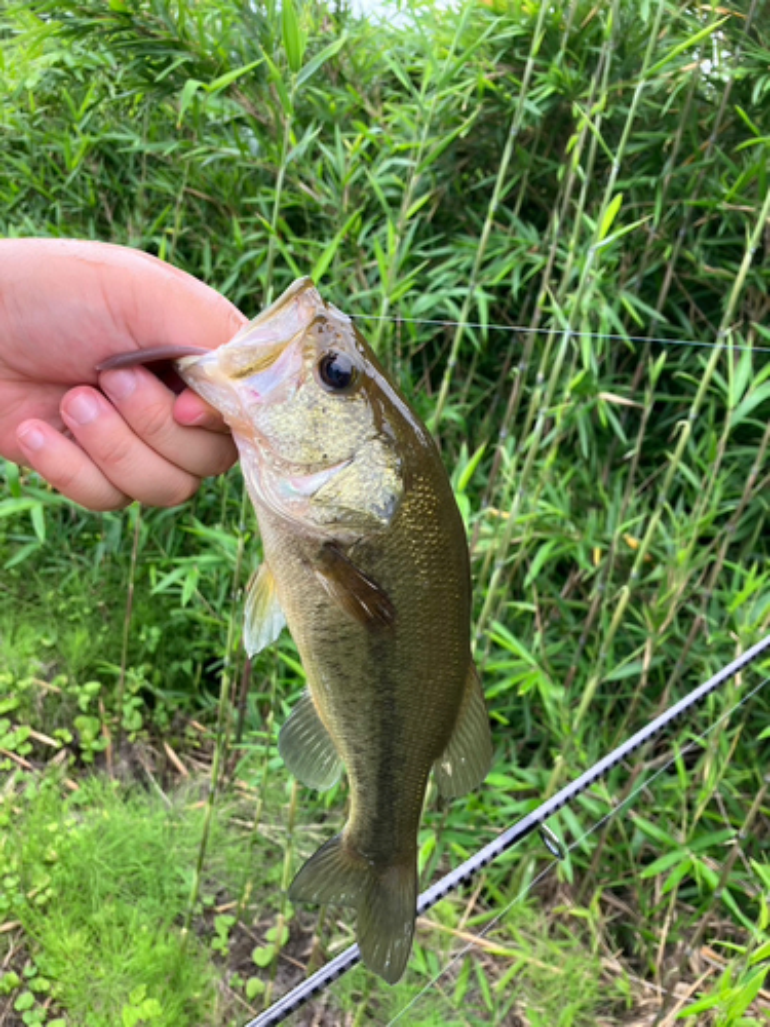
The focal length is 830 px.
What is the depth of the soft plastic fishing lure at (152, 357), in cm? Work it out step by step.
Opposite edges: (97, 365), (207, 350)
Real span ≈ 4.0 cm
Span in pixels = √((207 − 97)² + (365 − 350)²) = 111 px
Depth = focal length × real span ÷ span in pixels = 830 × 4.0 ÷ 111 = 29.9 cm
